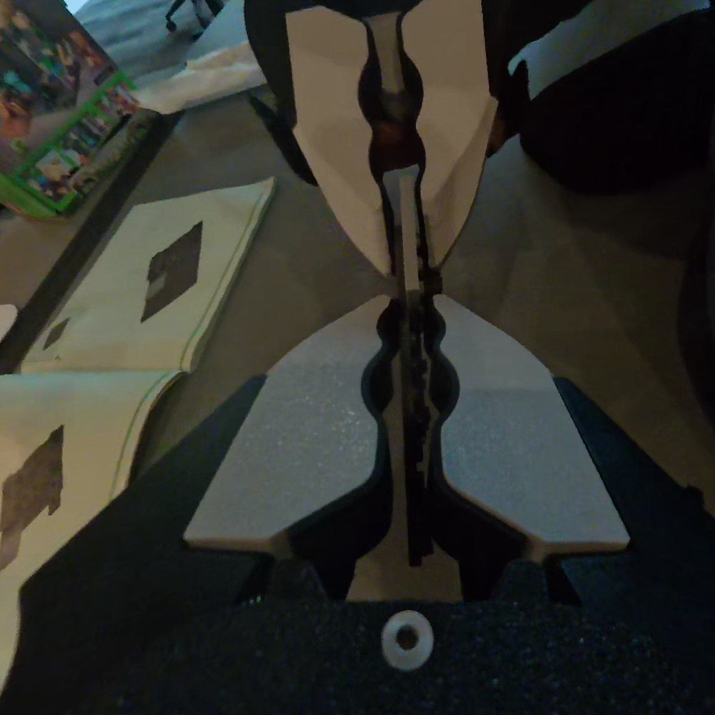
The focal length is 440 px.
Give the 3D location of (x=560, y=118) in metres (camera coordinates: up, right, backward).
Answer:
(0.166, 0.141, -0.282)

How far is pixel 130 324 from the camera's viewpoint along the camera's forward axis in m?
0.378

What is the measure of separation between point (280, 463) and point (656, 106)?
32.1 centimetres

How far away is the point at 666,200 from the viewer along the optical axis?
0.239 metres

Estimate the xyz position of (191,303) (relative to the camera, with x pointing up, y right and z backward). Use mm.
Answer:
(43, -125, -362)

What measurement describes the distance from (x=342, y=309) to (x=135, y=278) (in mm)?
216

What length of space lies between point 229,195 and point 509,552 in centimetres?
42.9

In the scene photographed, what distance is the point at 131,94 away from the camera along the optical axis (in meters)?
0.564

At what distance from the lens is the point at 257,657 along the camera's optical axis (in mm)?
51

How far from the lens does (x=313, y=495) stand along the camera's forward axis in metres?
0.072

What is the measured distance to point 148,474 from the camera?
0.258 feet

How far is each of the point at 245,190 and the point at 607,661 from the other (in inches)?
17.27

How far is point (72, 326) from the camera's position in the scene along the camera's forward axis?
0.409m

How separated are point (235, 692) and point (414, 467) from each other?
2.90 inches

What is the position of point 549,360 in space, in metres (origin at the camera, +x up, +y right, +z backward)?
(-0.001, 0.102, -0.223)

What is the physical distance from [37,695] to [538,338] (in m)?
0.228

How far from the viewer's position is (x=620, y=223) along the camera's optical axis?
9.67 inches

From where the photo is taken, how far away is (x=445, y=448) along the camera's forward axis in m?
0.077
